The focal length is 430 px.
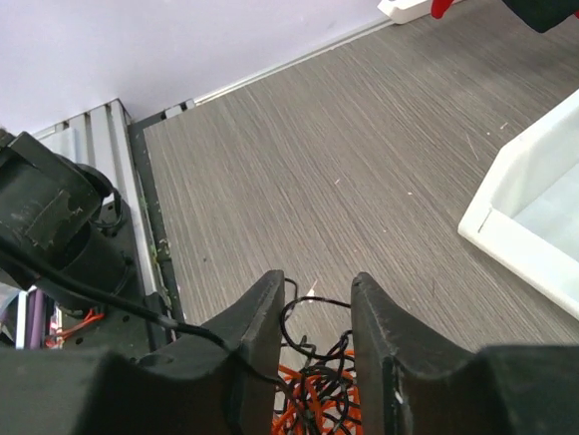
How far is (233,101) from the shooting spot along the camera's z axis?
1.763ft

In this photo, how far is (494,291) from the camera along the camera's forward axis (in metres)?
0.297

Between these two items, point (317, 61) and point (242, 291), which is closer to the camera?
point (242, 291)

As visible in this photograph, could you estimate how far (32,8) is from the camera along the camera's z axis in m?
0.510

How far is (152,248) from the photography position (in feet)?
1.356

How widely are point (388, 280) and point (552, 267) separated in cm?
11.5

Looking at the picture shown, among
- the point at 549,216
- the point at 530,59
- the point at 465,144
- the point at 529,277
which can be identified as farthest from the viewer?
the point at 530,59

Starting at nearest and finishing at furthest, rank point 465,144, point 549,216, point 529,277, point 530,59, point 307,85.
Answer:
point 529,277, point 549,216, point 465,144, point 530,59, point 307,85

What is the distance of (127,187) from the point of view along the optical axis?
484 millimetres

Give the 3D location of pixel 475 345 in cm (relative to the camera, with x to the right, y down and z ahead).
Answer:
(12.5, 8.6, 27.6)

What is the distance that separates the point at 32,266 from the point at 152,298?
0.104 m

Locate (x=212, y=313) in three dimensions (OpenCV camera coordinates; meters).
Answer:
(-0.061, 0.078, 0.350)

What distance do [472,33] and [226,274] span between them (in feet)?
1.325

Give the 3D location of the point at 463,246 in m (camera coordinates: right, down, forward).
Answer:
(0.136, 0.023, 0.326)

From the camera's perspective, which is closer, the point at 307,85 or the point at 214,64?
the point at 307,85

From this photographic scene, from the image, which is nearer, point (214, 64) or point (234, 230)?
point (234, 230)

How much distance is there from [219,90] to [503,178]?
0.423 meters

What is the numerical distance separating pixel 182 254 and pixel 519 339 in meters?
0.284

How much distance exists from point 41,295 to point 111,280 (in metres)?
0.104

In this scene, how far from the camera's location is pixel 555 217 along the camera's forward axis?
317 millimetres

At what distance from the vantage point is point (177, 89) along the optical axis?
62.7cm

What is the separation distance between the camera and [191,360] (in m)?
0.073

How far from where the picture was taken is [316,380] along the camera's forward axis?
0.287 metres
